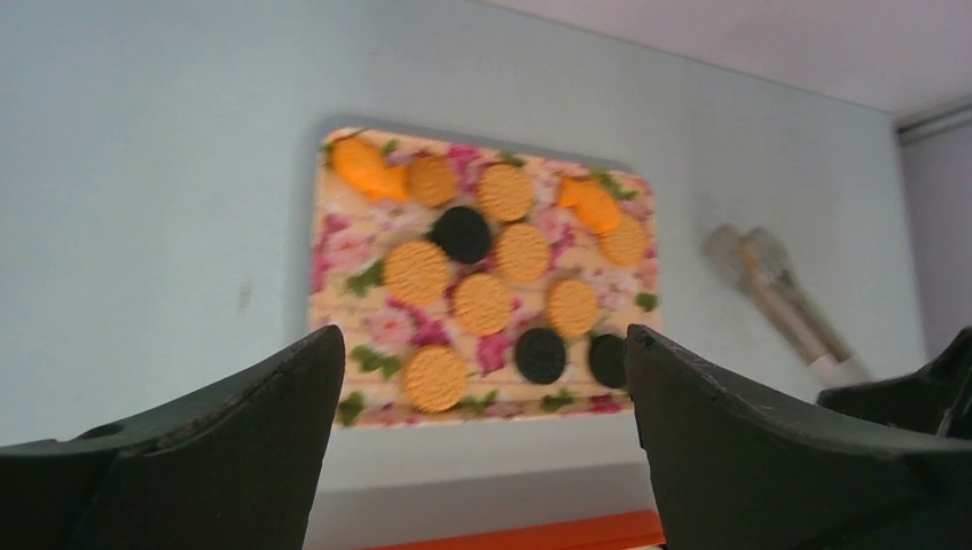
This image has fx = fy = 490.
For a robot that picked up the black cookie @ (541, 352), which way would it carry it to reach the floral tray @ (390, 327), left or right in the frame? left
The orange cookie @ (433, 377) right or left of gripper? left
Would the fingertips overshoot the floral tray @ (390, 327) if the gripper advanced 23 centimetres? yes
